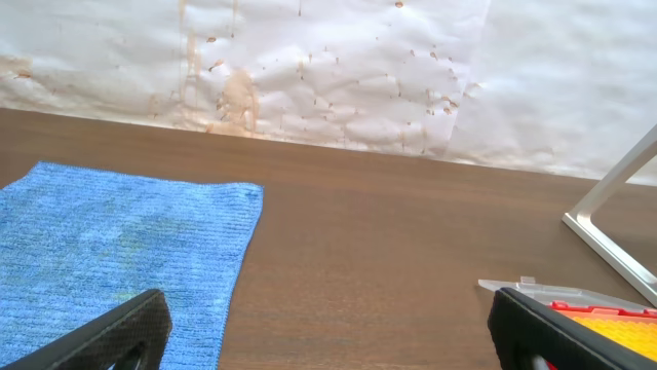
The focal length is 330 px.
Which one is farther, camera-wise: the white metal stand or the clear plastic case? the white metal stand
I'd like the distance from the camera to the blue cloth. 32.2 centimeters
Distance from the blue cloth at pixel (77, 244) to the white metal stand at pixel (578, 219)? 62.9 centimeters
